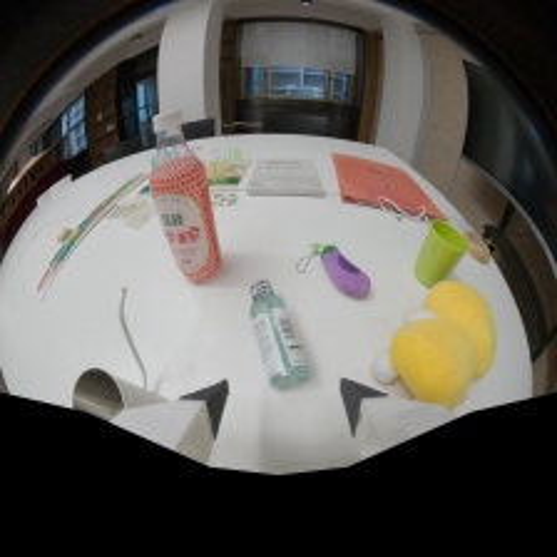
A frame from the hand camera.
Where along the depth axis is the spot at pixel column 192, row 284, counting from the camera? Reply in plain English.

From where the picture was taken, the spot at pixel column 192, row 284 is about 285 mm away.

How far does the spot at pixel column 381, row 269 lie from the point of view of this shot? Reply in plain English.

From where the picture was taken, the spot at pixel column 381, row 269 is about 310 mm away.

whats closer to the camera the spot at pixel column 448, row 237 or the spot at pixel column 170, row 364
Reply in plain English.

Between the spot at pixel column 448, row 237 and the spot at pixel column 170, row 364, the one more in the foreground is the spot at pixel column 170, row 364.

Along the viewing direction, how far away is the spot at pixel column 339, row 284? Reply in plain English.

Seen from the camera, the spot at pixel column 339, row 284 lies at a depth of 266 mm.

